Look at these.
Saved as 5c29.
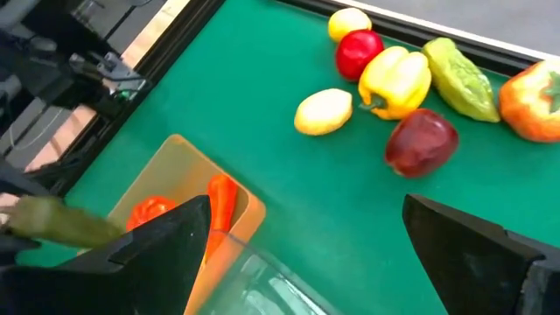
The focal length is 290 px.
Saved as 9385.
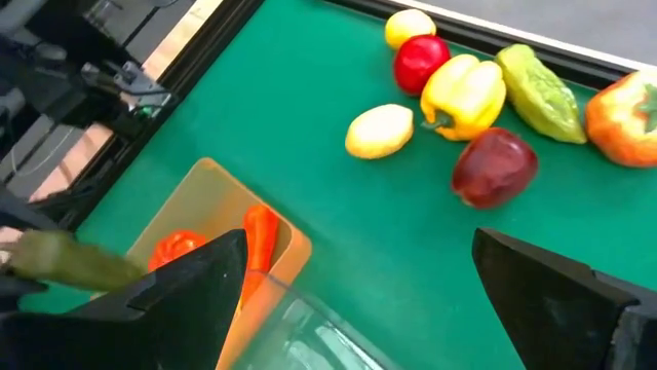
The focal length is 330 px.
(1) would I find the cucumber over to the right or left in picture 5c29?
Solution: left
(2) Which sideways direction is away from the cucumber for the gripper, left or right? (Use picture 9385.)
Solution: right
